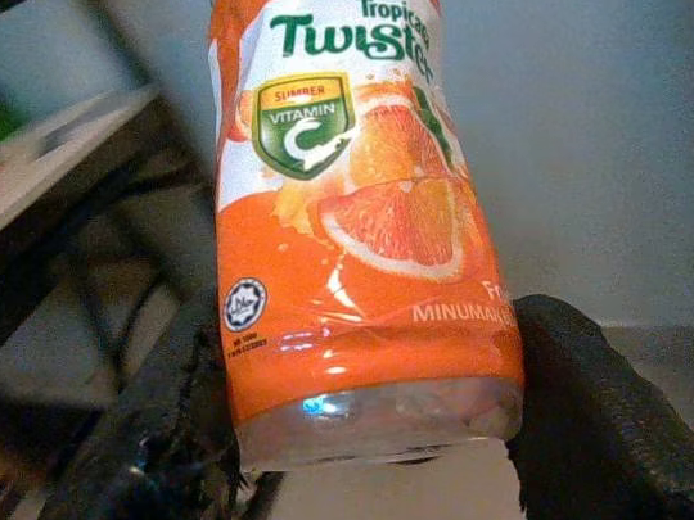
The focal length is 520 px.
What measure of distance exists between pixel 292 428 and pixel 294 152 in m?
0.04

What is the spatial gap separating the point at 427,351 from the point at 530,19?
0.63 meters

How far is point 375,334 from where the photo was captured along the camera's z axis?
6.5 centimetres

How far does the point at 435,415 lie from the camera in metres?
0.07

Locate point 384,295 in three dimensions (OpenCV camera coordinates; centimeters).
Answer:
(0.5, 0.5, 6.7)

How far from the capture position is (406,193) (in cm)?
7.5

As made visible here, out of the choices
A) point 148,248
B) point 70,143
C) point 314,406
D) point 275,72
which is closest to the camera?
point 314,406

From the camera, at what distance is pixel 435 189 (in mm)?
78

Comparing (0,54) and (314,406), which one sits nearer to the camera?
(314,406)

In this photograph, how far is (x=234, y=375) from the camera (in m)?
0.07

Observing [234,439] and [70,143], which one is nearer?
[234,439]

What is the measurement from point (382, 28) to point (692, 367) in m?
0.98

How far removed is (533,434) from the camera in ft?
0.25

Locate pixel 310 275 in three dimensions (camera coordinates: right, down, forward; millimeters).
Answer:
(-5, 2, 69)

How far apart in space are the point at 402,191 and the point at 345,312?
0.067ft

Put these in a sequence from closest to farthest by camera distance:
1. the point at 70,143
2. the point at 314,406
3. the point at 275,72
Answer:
the point at 314,406 < the point at 275,72 < the point at 70,143

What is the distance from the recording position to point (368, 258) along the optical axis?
0.07 m

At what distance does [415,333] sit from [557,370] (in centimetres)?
2.2

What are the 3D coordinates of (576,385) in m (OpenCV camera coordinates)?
(0.029, 0.016, 0.067)

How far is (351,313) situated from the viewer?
2.59 inches

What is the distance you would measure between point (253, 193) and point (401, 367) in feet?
0.11

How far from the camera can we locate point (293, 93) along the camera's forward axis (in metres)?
0.08

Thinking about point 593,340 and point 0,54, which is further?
point 0,54
